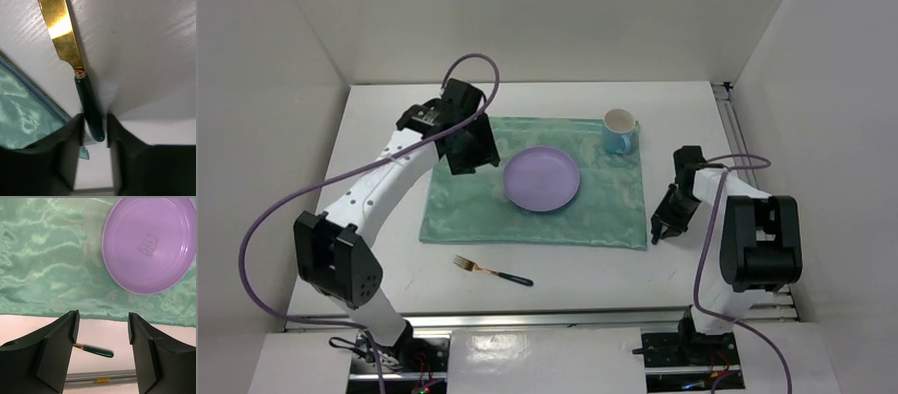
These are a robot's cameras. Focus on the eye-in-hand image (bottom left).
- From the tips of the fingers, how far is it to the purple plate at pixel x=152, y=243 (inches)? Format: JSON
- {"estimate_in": 9.0}
